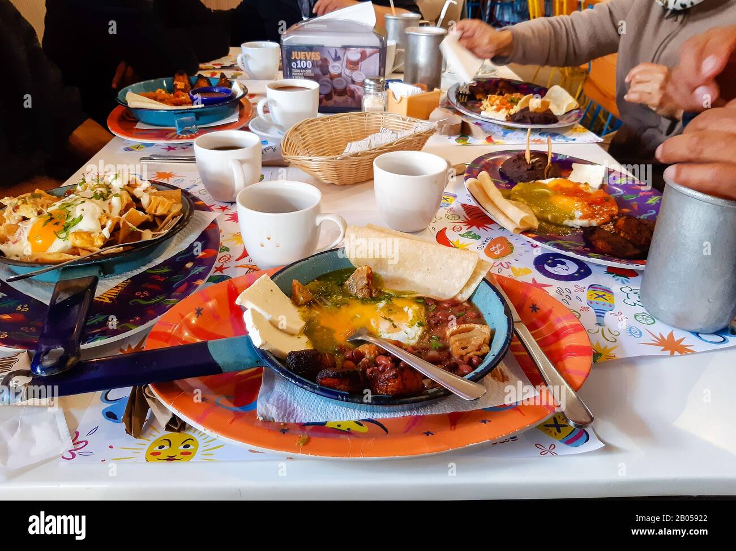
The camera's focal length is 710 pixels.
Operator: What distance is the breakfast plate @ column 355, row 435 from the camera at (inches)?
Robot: 17.5 inches
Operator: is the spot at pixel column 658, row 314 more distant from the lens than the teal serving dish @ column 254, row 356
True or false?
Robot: true
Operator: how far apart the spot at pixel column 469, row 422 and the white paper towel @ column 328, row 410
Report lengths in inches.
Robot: 3.6 inches
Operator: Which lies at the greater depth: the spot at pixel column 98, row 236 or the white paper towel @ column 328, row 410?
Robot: the spot at pixel column 98, row 236
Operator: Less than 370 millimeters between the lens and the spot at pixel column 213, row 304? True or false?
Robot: false
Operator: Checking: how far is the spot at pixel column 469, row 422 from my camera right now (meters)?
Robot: 0.449 meters
